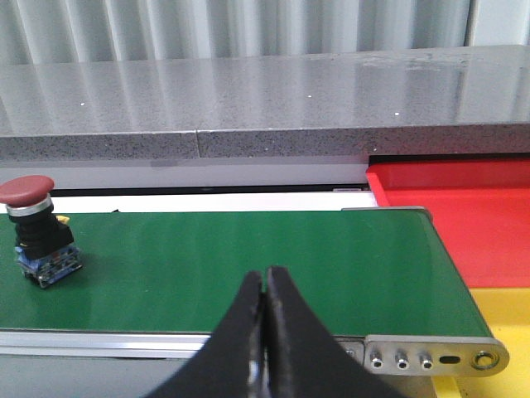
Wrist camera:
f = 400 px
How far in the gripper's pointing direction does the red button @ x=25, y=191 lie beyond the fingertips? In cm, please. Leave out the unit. 16
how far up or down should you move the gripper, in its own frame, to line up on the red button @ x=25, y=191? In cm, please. 3 down
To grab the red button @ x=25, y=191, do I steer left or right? left
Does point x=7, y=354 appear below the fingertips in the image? yes
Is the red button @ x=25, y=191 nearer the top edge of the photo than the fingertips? yes
